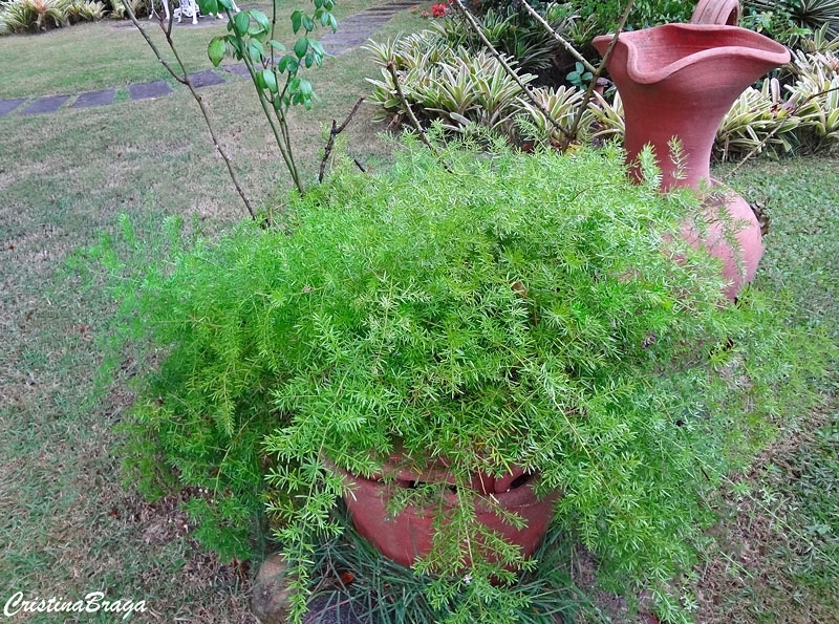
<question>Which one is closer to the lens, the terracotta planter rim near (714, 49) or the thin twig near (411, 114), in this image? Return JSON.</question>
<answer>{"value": "terracotta planter rim"}</answer>
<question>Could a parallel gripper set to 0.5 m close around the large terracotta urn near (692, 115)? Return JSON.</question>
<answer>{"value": true}</answer>
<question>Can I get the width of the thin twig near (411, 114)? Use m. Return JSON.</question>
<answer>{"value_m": 0.01}</answer>
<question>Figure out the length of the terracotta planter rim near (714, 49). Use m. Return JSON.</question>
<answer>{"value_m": 0.38}</answer>
